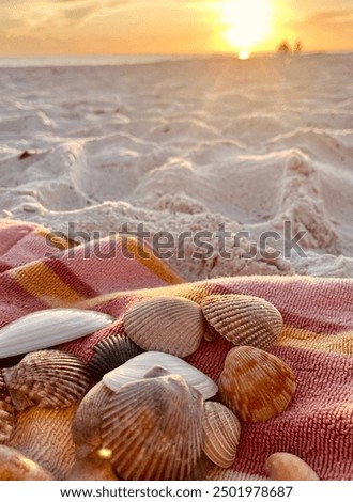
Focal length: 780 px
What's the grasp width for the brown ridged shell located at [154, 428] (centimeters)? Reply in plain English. Side to side, the width of the brown ridged shell located at [154, 428] is about 5.5 centimeters.
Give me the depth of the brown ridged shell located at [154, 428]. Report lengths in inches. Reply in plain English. The brown ridged shell located at [154, 428] appears at a camera distance of 15.0 inches.
